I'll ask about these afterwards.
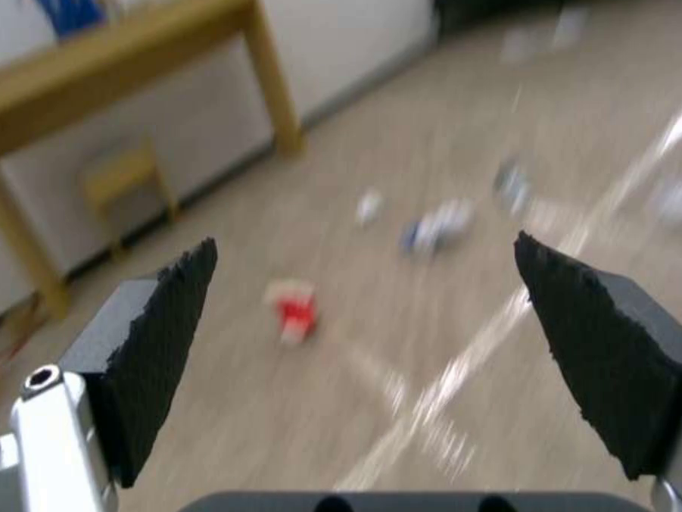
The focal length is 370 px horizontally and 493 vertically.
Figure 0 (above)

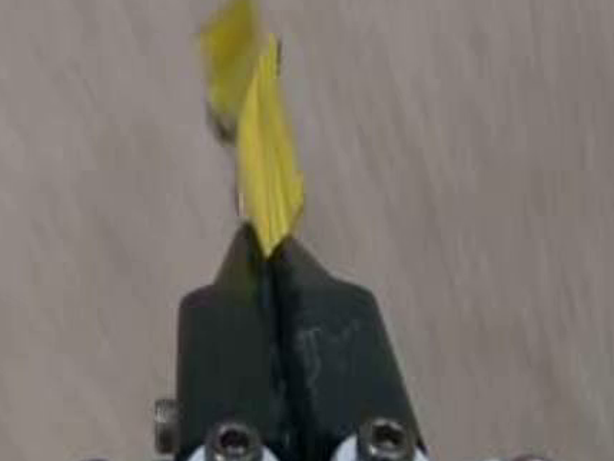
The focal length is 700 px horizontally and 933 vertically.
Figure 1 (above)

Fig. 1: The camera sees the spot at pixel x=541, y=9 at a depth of 0.3 m.
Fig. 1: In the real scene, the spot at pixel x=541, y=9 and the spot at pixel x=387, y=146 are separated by 0.1 m, point to point.
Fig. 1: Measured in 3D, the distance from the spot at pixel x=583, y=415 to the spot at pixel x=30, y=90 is 0.2 m.
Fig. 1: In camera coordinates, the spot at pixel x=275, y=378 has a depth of 0.1 m.
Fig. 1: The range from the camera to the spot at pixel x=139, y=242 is 0.3 m.
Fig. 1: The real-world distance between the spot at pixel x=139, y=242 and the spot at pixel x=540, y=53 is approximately 0.2 m.
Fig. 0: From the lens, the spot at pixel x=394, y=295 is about 0.9 m away.
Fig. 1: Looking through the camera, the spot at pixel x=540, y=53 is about 0.3 m away.
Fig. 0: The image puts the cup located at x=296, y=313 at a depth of 0.9 m.
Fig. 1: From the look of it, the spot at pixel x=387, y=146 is 0.3 m from the camera.
